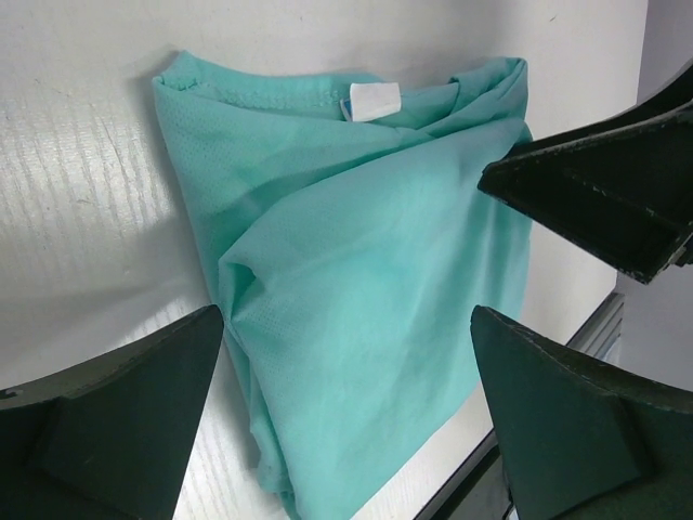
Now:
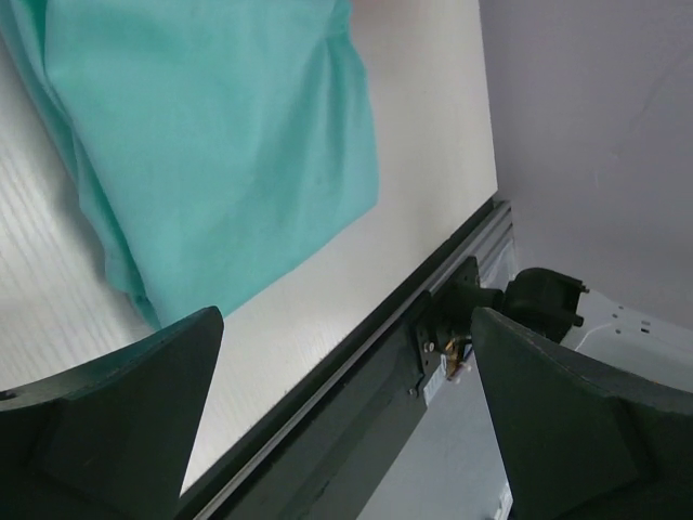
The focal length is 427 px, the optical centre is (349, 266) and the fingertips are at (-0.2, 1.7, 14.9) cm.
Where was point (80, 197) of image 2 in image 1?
[251, 419]
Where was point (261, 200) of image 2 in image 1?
[413, 379]
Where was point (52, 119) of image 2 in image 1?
[236, 351]
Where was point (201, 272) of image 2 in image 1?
[351, 476]
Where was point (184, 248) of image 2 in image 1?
[341, 457]
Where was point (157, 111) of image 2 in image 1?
[333, 322]
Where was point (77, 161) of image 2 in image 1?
[251, 387]
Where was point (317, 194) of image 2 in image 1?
[469, 355]
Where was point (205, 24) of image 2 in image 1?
[401, 229]
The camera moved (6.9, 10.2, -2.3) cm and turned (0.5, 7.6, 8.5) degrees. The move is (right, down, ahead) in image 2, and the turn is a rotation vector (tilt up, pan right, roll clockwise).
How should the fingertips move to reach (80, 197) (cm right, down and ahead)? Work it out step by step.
Match in image 1: (251, 419)
Lens distortion: small
Corrected for the turn = (251, 419) rotated by (-0.5, -7.6, -8.5) degrees = (214, 447)
Disparity in y = 447 - 197 = 250 px
Pixels from centre = 447 - 266 = 181 px
Depth = (focal length * move down - pixels from centre * move ahead) / disparity = (427 * 10.2 - 181 * (-2.3)) / 250 = (4355.4 - (-416.3)) / 250 = 4771.7 / 250 = 19.1 cm
Right of the camera ≈ -12.2 cm
Down from the camera ≈ -3.1 cm
Offset = (right, down, depth) - fingertips = (-12.2, -3.1, 19.1) - (-0.2, 1.7, 14.9) = (-12.0, -4.8, 4.2) cm
Between the fingers? no
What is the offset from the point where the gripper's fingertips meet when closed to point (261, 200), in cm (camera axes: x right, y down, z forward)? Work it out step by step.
Match in image 1: (413, 379)
Lens distortion: small
Corrected for the turn = (413, 379) rotated by (-0.5, -7.6, -8.5) degrees = (372, 375)
Disparity in y = 375 - 200 = 175 px
Pixels from centre = 375 - 266 = 109 px
Depth = (focal length * move down - pixels from centre * move ahead) / disparity = (427 * 10.2 - 109 * (-2.3)) / 175 = (4355.4 - (-250.7)) / 175 = 4606.1 / 175 = 26.3 cm
Right of the camera = (x - centre x) * depth / focal length = (261 - 349) * 26.3 / 427 = -5.4 cm
Down from the camera = (y - centre y) * depth / focal length = (200 - 266) * 26.3 / 427 = -4.1 cm
Offset = (right, down, depth) - fingertips = (-5.4, -4.1, 26.3) - (-0.2, 1.7, 14.9) = (-5.2, -5.8, 11.4) cm
Between the fingers? no
